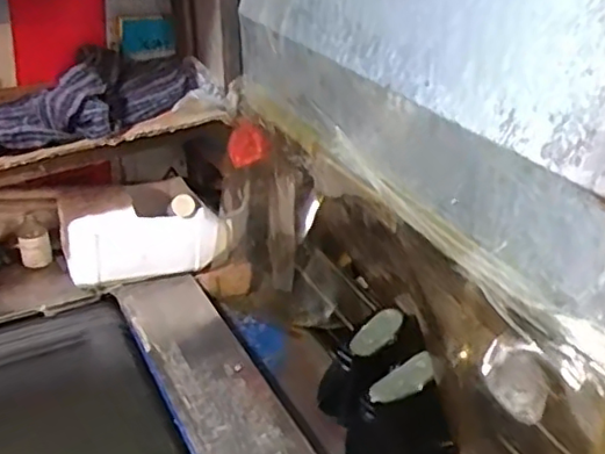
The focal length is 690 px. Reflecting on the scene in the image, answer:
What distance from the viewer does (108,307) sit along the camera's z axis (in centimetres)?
109.0

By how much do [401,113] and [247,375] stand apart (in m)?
0.44

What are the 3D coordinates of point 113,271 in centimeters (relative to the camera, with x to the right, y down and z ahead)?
(-30.8, 7.2, 110.9)

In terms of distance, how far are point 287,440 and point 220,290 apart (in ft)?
1.26

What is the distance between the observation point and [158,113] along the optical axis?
3.462 ft

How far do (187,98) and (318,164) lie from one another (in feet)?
0.91

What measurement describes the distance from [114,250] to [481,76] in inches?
27.07

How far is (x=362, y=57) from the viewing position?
74.6 centimetres

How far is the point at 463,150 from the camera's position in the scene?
0.65 metres

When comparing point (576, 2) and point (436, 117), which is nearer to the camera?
point (576, 2)

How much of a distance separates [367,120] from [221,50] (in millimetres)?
407

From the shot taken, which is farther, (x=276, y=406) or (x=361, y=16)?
(x=276, y=406)

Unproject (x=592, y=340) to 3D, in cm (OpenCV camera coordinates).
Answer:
(23.1, 9.1, 57.0)

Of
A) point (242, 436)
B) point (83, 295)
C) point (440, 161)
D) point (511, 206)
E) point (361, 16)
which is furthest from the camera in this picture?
point (83, 295)

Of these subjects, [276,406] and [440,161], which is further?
[276,406]

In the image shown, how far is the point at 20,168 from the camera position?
3.002 ft

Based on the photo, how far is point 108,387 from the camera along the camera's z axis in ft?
3.06

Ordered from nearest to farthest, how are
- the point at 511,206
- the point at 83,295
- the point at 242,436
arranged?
the point at 511,206 < the point at 242,436 < the point at 83,295

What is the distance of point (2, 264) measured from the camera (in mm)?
1174

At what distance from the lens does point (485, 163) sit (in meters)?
0.61

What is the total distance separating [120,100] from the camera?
3.390 feet

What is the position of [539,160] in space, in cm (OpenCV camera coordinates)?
(18.5, -5.2, 55.4)

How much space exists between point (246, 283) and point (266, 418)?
354 mm
